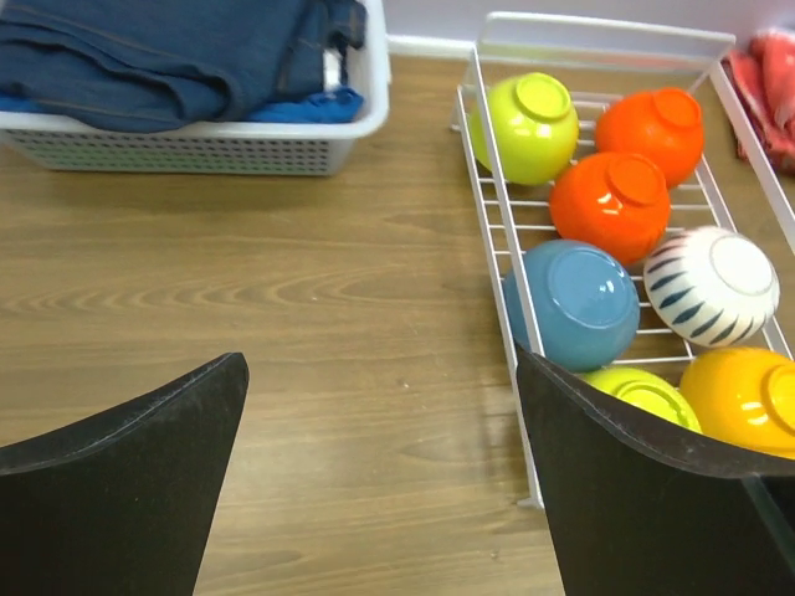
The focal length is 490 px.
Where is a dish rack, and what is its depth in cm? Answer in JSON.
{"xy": [526, 40], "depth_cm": 45.8}
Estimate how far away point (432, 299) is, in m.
0.454
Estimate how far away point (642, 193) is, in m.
0.409
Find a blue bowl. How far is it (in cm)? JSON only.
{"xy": [586, 304], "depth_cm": 37.1}
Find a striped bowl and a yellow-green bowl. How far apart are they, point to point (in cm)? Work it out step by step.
Striped bowl: pixel (711, 282), depth ≈ 39.4 cm
Yellow-green bowl: pixel (531, 108), depth ≈ 42.7 cm
Gap across the image ≈ 20.8 cm
Depth gap = 42.7 - 39.4 = 3.3 cm
Total distance = √(gap across the image² + depth gap²) = √(20.8² + 3.3²) = 21.1 cm
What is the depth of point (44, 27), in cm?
35.9
